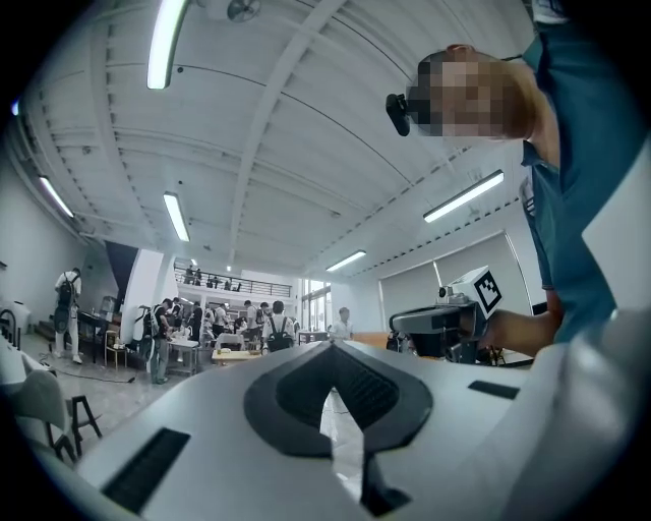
(1) how far away is pixel (395, 224) from pixel (328, 321)
In centimeters, please. Roughly is fine. Tell me briefly.
Solution: Approximately 447 cm.
(2) How far from pixel (256, 244) is pixel (249, 216)? In centimeters, please. Roughly is fine. Tell me briefly.
Solution: 95 cm or so.
(3) Which one is more in the foreground, pixel (256, 244) or pixel (414, 184)? Answer in a sentence.
Solution: Pixel (414, 184) is closer.
(4) Quick one: depth of pixel (395, 224)? In centimeters, please. Roughly is fine. Tell me briefly.
Solution: Depth: 257 cm.
(5) How much distance separates the camera from pixel (249, 216)? In centimeters, please. Roughly is fine. Answer in a sentence.
Solution: The depth is 225 cm.
(6) Need the closer of pixel (407, 323) and pixel (437, 268) to the camera. Tell me briefly.
Solution: Should be pixel (407, 323).
(7) Compute the depth of pixel (328, 321) in camera coordinates. In centimeters, please. Roughly is fine. Tell me briefly.
Solution: About 572 cm from the camera.
